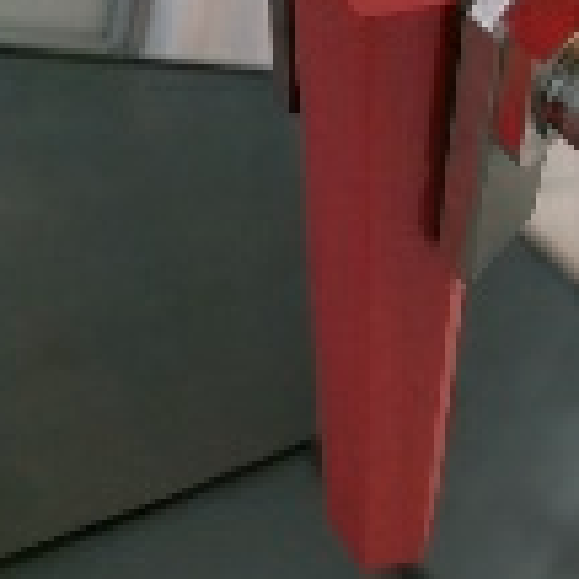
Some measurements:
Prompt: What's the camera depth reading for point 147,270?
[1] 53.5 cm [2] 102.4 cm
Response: [1]

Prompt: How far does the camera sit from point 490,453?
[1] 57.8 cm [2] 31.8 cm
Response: [1]

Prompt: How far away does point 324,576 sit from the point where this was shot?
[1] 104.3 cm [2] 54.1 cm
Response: [2]

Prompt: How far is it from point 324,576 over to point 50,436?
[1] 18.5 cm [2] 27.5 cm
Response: [1]

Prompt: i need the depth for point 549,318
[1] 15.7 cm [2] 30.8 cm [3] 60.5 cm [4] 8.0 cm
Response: [3]

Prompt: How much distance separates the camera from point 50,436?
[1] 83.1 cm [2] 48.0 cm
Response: [2]

